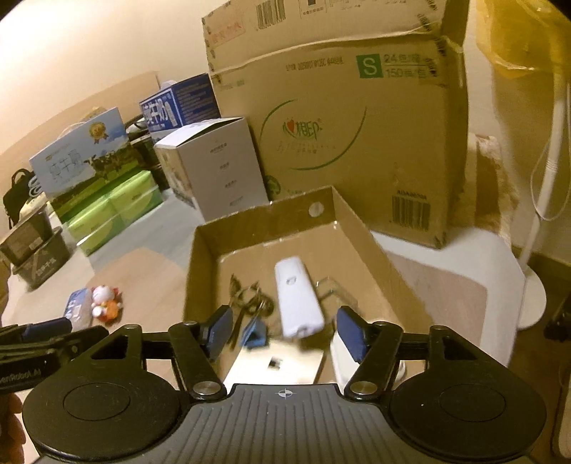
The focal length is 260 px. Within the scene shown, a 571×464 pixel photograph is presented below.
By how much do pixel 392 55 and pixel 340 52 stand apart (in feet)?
0.20

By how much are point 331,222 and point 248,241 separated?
0.13 m

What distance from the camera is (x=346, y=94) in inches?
10.76

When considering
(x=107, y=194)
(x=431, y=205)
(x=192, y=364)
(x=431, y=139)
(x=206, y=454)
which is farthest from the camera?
(x=107, y=194)

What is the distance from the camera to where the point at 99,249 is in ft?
1.80

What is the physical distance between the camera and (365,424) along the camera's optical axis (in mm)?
45

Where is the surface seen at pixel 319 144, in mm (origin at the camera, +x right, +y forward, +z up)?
(49, 350, 142)

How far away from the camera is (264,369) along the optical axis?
0.798 feet

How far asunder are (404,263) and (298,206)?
17.2cm

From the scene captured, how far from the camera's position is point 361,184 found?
0.35 metres

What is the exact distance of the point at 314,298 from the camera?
0.26 meters

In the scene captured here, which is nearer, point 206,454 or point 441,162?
point 206,454

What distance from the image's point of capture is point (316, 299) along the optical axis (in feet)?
0.86

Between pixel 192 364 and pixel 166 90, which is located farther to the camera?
pixel 166 90

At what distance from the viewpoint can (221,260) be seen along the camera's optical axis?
403 millimetres

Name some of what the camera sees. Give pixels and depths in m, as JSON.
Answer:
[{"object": "blue binder clip", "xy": [255, 336], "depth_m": 0.266}, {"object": "white remote control", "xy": [298, 298], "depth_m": 0.267}, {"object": "shallow cardboard box", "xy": [360, 228], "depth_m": 0.308}]

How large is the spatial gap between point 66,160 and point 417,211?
73.8 cm

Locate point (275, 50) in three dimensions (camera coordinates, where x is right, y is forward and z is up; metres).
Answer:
(-0.012, 0.291, 0.267)
